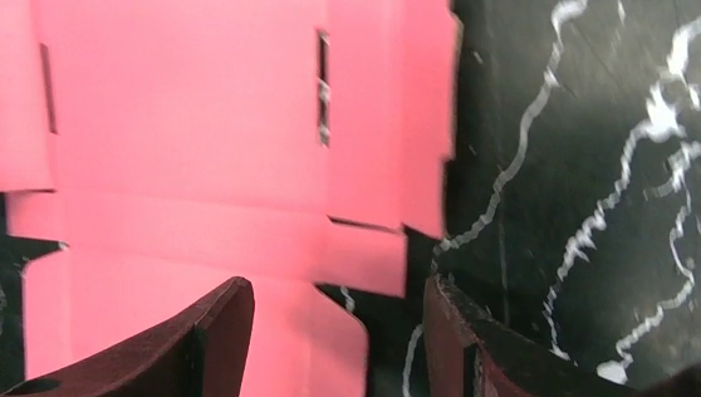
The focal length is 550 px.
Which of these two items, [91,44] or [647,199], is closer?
[647,199]

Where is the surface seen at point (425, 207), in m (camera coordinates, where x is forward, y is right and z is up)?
(0.157, 0.022, -0.003)

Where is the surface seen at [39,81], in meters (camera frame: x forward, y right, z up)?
(0.222, -0.125, 0.047)

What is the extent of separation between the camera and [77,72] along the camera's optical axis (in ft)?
0.70

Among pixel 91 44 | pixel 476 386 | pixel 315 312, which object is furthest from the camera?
pixel 91 44

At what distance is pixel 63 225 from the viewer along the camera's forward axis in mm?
228

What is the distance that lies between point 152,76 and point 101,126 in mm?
32

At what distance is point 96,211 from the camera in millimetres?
219

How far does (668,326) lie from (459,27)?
0.322 ft

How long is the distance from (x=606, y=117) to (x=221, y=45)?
122 mm

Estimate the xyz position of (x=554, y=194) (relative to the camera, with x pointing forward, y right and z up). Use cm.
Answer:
(14.7, 5.6, 0.1)

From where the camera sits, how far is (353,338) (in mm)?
177

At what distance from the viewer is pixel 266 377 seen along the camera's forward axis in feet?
0.62

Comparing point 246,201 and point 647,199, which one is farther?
point 246,201

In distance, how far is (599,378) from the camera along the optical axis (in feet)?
0.25

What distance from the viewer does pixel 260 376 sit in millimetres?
192

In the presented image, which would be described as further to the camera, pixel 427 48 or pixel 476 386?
pixel 427 48

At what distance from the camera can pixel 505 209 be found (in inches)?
6.03

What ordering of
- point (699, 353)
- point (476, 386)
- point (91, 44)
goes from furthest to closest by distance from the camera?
point (91, 44) > point (699, 353) > point (476, 386)

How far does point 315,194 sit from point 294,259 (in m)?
0.02

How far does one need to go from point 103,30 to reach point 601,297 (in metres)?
0.19

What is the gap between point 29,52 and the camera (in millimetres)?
221

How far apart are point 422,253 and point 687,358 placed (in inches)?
2.99
